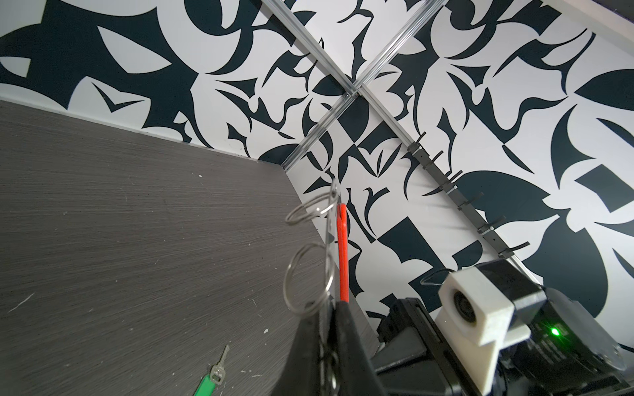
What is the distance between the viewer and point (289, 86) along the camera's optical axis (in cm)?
71.4

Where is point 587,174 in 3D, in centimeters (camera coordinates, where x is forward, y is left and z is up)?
(55.1, -65.5, 3.4)

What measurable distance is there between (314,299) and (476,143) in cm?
64.3

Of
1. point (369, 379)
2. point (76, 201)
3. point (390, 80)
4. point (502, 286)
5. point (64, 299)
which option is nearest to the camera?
point (369, 379)

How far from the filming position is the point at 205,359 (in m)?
0.35

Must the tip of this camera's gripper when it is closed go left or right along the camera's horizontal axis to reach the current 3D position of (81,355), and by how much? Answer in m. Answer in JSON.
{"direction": "left", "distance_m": 0.292}

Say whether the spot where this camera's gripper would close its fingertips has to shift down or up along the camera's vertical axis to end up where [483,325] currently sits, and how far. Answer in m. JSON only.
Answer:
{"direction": "down", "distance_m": 0.022}

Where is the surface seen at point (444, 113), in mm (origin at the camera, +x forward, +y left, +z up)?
(720, -389, 230)

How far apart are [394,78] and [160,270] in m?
0.86

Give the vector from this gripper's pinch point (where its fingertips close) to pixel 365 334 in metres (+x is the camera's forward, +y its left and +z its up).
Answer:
(0.584, -0.123, -0.365)

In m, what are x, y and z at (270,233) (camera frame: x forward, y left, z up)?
(0.648, 0.160, -0.121)

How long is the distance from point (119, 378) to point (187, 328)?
8.9 cm

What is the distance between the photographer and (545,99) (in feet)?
1.97

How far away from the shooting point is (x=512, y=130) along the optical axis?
630 millimetres

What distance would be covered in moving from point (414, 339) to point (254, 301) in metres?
0.39

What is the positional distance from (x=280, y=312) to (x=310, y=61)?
25.94 inches

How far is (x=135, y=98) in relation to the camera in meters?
0.50

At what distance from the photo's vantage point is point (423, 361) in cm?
16.2

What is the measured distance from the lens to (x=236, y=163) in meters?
0.73

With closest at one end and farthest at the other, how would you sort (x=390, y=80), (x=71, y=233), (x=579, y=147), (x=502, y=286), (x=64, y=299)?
(x=502, y=286)
(x=64, y=299)
(x=71, y=233)
(x=579, y=147)
(x=390, y=80)

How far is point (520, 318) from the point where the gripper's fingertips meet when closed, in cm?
12.5

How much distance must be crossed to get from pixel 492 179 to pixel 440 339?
0.63 meters

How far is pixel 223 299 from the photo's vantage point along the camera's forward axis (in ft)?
1.41

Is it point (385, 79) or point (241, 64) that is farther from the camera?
point (385, 79)

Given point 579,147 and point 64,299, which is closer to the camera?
point 64,299

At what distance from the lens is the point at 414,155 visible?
0.73 m

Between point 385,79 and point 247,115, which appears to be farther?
point 385,79
